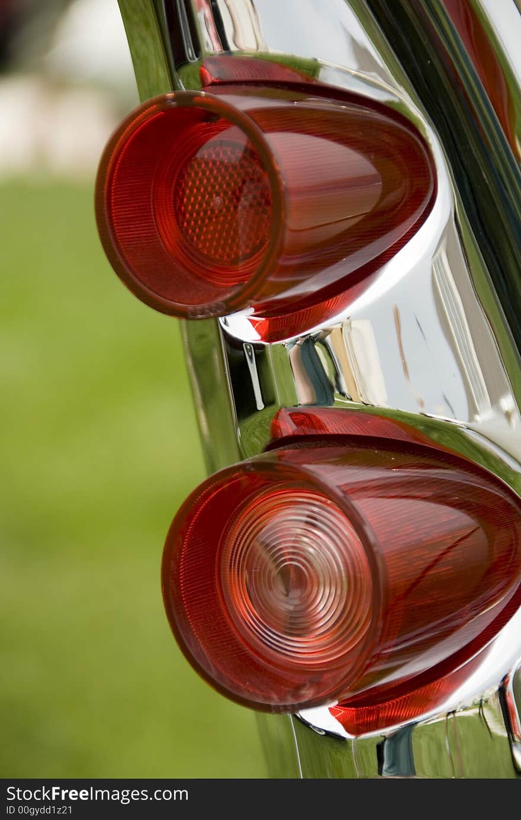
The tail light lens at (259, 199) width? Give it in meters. 0.10 m.
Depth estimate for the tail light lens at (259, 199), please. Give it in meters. 0.62 m.
